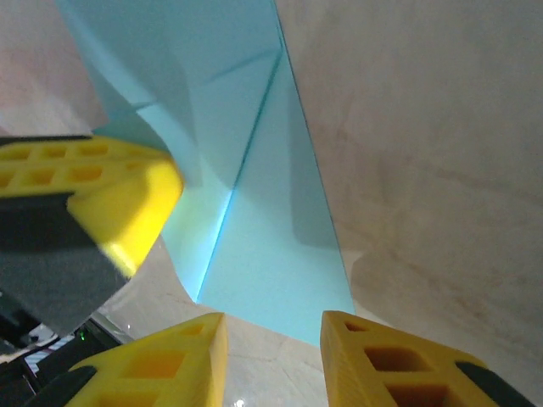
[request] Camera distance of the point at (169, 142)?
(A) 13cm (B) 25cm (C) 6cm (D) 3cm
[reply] A
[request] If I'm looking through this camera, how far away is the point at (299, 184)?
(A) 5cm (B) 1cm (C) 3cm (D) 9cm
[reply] D
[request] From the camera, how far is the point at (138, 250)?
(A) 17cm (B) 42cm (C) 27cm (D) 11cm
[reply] D
